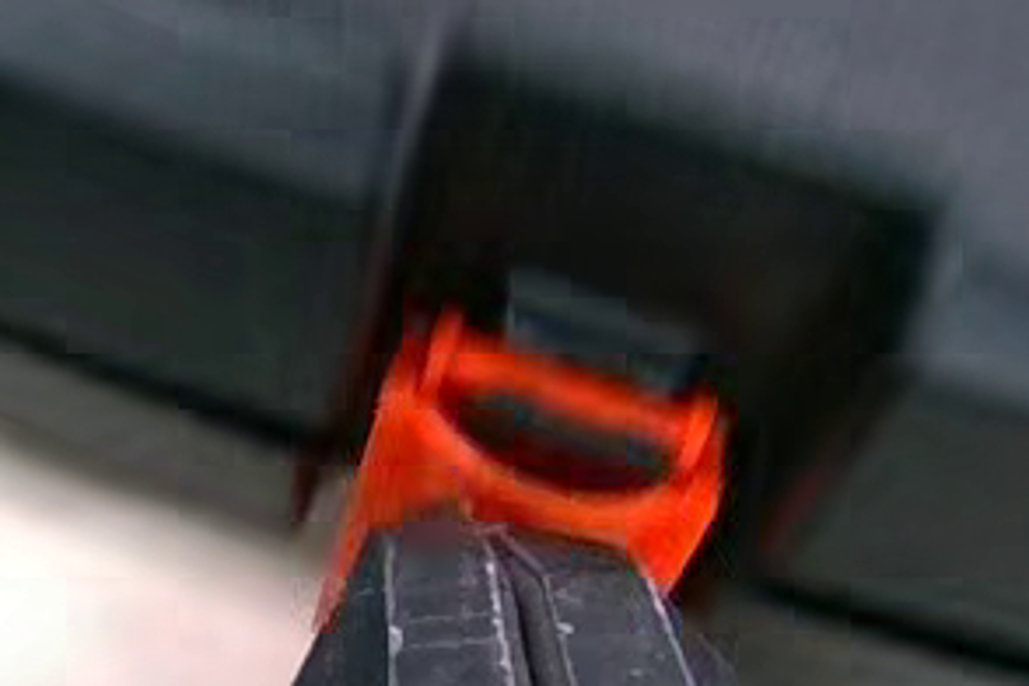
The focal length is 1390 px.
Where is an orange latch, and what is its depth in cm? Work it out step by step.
Pixel: (509, 435)
Edges: (366, 455), (697, 546)
Size in pixels = √((697 - 366)² + (546 - 455)²) = 343 px
Real size ≈ 2.6 cm
Depth = focal length × real size / size in pixels = 1390 × 2.6 / 343 = 10.5 cm
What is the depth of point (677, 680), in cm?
7.2
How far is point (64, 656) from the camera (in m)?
0.12
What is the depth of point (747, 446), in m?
0.11
